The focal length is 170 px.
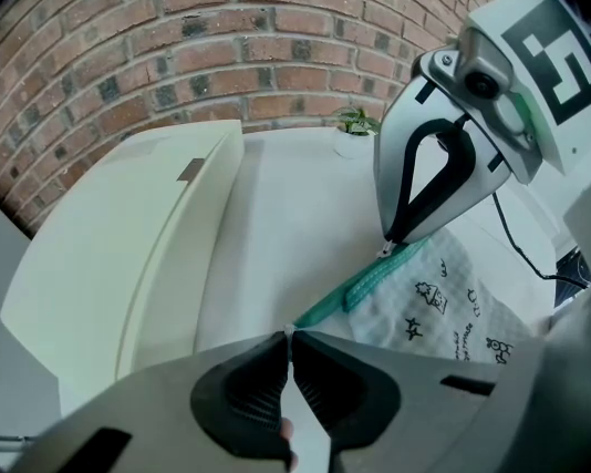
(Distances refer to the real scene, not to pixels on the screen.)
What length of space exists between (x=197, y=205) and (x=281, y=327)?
109mm

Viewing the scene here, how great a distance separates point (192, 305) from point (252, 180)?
0.171 m

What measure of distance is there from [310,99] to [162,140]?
312mm

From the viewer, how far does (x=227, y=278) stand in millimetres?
128

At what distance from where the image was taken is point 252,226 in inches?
6.46

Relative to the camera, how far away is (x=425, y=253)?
0.408 feet

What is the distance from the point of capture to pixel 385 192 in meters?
0.110

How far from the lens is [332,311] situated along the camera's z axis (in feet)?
0.346

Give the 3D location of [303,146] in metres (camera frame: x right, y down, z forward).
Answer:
(0.016, -0.163, 0.287)

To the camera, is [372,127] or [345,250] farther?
[372,127]

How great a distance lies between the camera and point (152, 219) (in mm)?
84

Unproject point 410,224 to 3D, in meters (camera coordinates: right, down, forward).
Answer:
(0.086, -0.010, 0.114)

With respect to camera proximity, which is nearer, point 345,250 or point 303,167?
point 345,250

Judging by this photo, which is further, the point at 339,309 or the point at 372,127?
the point at 372,127

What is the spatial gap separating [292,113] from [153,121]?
0.290 meters

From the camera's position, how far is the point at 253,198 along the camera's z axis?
0.625ft

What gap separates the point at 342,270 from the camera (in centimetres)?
13.8

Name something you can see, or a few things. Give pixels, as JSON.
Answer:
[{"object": "teal zip band", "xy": [358, 291]}, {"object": "printed pouch", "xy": [446, 302]}]
